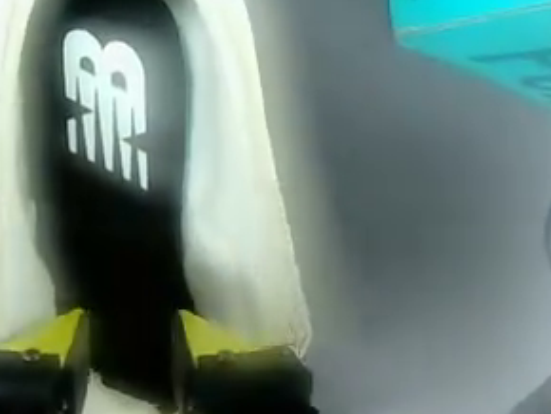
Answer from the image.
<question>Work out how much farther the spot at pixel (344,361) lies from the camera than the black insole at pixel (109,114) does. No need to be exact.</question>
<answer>5in more distance.</answer>
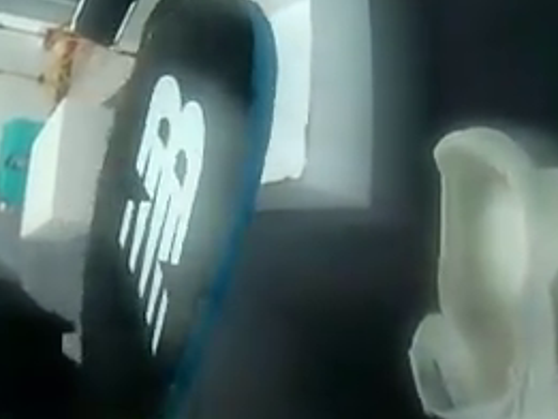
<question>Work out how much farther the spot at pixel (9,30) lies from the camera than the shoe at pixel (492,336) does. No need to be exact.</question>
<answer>143in more distance.</answer>
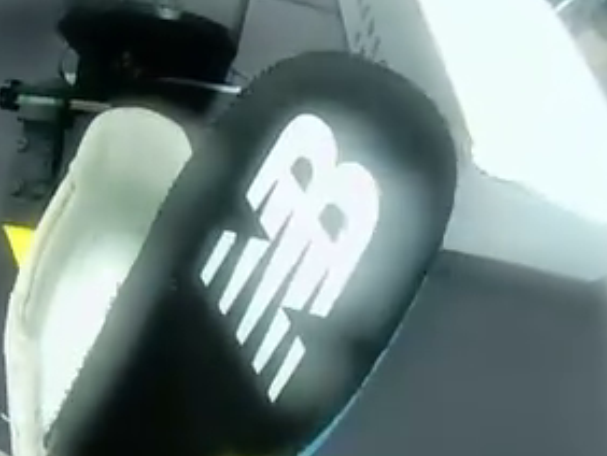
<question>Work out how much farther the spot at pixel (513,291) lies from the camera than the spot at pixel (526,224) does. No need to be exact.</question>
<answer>2in more distance.</answer>
